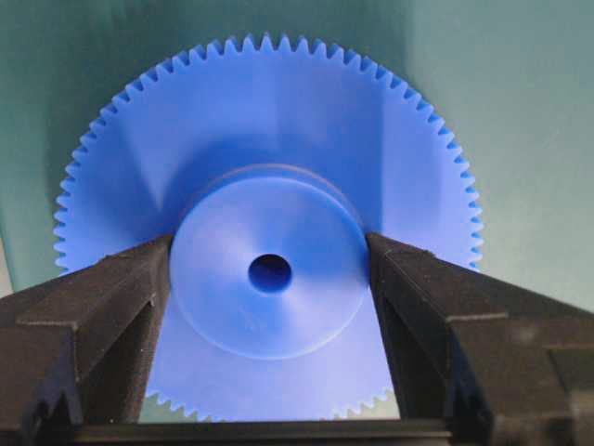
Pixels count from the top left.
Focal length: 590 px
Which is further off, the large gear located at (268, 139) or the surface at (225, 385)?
The surface at (225, 385).
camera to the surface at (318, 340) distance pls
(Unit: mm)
Estimated at 173 mm.
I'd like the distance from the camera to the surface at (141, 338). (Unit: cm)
Its depth is about 14.5 cm.
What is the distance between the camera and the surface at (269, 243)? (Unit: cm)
16.4 cm or so.
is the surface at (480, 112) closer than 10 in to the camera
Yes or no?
yes
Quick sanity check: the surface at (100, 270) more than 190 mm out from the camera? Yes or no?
no
